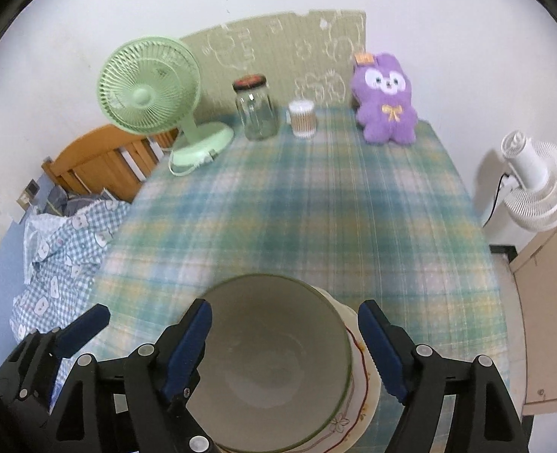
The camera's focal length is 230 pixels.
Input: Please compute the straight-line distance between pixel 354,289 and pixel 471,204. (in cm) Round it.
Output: 28cm
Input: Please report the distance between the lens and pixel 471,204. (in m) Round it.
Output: 0.31m
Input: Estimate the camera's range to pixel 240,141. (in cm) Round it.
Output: 52cm
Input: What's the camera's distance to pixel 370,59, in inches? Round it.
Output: 15in
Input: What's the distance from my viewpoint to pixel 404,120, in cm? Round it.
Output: 39cm
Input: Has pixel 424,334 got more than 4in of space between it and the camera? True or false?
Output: true
